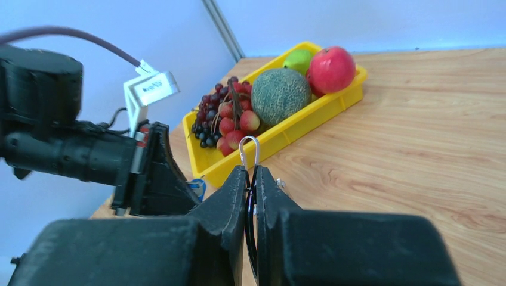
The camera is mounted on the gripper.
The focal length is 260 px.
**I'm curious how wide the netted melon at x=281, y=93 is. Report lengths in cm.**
11.1

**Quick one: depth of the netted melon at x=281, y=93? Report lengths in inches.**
18.0

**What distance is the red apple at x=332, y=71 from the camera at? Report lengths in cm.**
41.7

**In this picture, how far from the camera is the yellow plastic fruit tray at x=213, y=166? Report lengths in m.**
0.467

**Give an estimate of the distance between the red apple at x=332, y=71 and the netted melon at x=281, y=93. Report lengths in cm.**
9.3

